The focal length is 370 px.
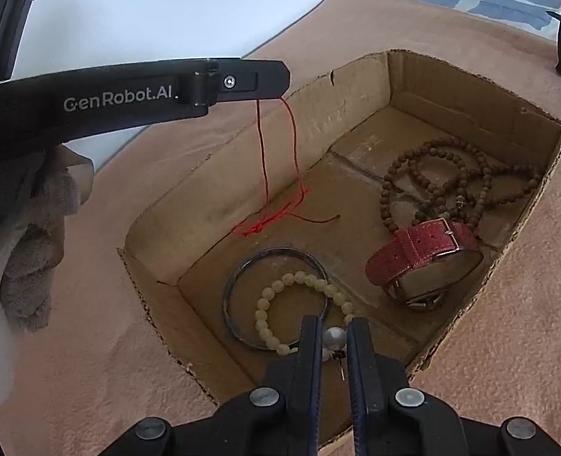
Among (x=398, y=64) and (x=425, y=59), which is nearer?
(x=425, y=59)

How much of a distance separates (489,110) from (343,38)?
253mm

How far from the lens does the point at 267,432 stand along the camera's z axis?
0.223 ft

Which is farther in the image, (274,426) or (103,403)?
(103,403)

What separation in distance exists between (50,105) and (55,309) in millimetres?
278

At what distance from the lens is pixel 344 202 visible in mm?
258

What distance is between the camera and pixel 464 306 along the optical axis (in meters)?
0.140

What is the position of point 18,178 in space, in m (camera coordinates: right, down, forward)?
(-0.099, -0.018, 0.110)

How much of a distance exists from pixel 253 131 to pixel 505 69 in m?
0.289

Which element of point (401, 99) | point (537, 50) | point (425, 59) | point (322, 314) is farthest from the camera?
point (537, 50)

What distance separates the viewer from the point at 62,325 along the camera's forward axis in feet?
0.896

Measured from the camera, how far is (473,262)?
0.195 m

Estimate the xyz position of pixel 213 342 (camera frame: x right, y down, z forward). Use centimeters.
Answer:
(-4.2, 7.0, 21.7)

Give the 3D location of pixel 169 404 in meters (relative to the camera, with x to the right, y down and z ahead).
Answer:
(-0.075, 0.113, 0.211)

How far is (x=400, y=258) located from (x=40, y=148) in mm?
154

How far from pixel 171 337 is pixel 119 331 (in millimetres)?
110

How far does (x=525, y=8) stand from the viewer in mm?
419

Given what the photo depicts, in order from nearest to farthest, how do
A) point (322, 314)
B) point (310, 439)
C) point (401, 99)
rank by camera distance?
point (310, 439)
point (322, 314)
point (401, 99)

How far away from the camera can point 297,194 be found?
0.899ft

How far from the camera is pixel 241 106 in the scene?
368mm

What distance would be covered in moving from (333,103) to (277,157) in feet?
0.210

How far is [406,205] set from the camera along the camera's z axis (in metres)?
0.242

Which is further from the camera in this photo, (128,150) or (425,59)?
(128,150)
